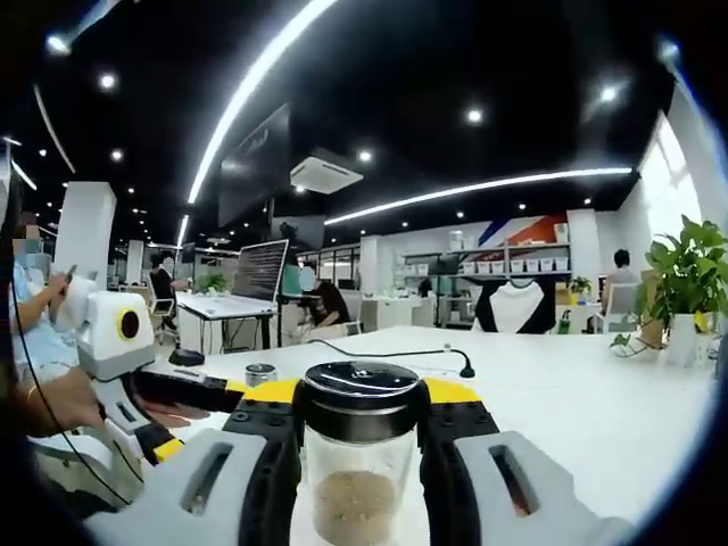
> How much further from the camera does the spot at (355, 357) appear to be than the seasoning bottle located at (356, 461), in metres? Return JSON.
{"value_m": 0.57}
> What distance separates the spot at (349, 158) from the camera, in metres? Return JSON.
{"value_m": 3.35}
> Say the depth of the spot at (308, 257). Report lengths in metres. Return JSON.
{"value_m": 6.15}
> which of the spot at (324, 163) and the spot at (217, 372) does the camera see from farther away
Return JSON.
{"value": "spot at (324, 163)"}
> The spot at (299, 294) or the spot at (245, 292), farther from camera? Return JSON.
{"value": "spot at (299, 294)"}
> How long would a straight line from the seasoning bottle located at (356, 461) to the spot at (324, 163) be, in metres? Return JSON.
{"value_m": 3.23}
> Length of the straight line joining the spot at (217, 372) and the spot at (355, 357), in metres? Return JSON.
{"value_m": 0.37}
